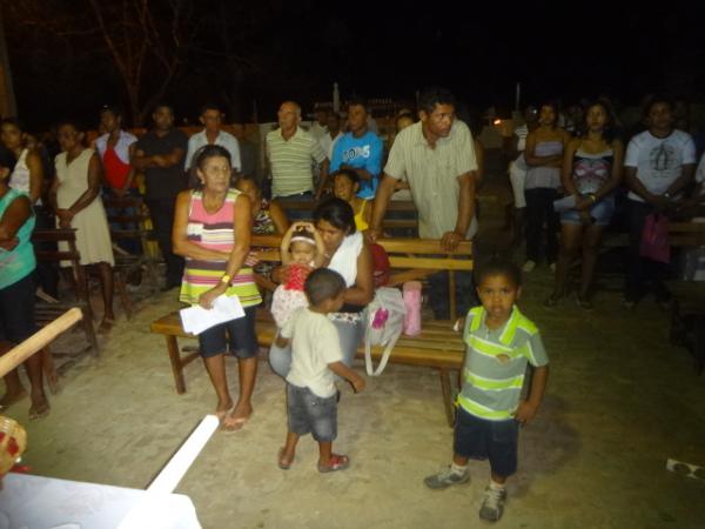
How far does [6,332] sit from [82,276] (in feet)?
3.36

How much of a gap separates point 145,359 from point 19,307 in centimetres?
128

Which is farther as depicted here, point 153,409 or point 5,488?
point 153,409

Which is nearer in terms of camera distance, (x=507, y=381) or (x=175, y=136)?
(x=507, y=381)

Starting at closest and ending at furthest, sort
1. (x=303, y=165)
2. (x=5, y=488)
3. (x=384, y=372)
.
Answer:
1. (x=5, y=488)
2. (x=384, y=372)
3. (x=303, y=165)

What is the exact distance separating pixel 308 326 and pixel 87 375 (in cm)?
278

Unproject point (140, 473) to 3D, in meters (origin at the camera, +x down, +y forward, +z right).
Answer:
(1.33, 3.65, -1.35)

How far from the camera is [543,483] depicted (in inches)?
130

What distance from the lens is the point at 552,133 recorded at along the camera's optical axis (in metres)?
6.82

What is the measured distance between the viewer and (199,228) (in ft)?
12.3

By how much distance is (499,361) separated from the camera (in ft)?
9.60

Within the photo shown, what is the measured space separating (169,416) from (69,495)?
2766 millimetres

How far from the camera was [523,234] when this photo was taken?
8484 millimetres

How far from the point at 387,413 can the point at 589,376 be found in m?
1.62

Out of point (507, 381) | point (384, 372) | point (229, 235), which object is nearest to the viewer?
point (507, 381)

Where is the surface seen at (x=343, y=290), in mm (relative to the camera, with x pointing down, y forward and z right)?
(151, 3271, -50)

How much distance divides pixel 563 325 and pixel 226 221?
11.1 feet

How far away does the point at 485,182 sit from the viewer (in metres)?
14.4

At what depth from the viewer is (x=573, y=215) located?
18.5ft

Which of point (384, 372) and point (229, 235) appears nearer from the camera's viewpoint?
point (229, 235)

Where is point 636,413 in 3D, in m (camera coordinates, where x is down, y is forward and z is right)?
(1.02, 3.91, 1.94)

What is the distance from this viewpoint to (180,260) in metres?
7.09

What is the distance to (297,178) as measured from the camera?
6.58 metres
